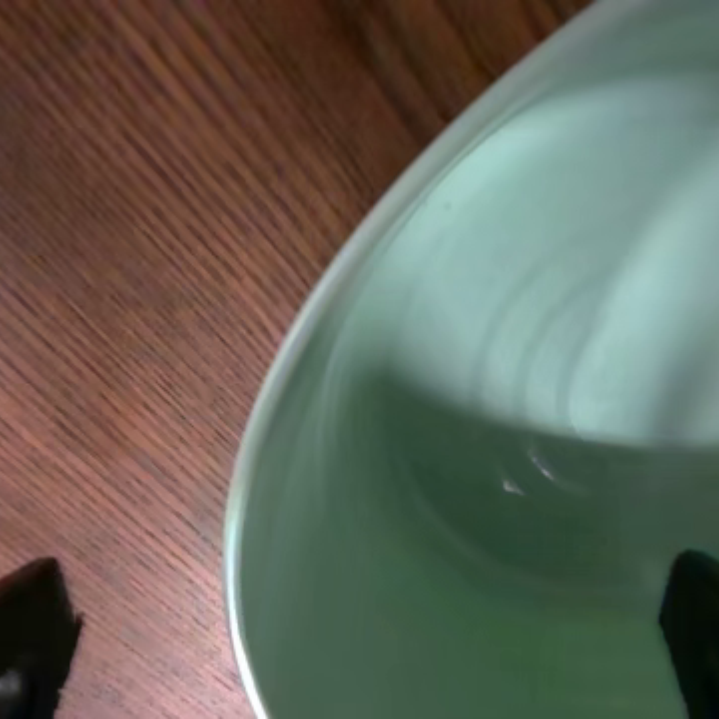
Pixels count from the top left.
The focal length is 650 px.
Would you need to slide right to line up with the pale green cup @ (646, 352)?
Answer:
yes
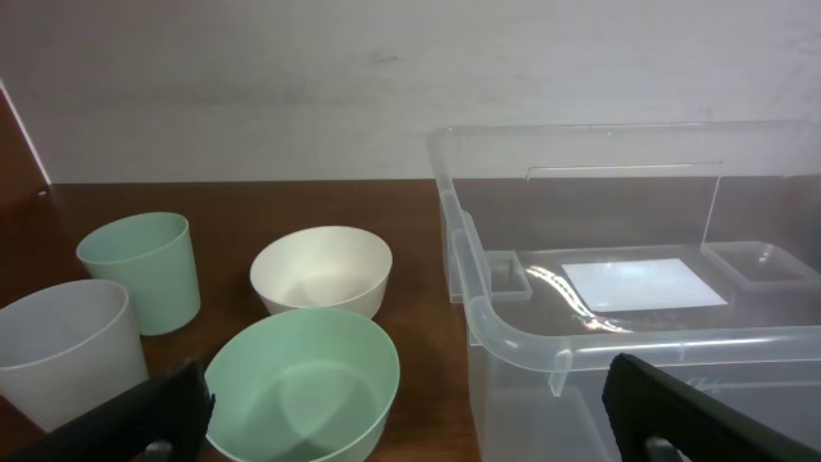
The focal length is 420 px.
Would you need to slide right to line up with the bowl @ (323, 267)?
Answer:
no
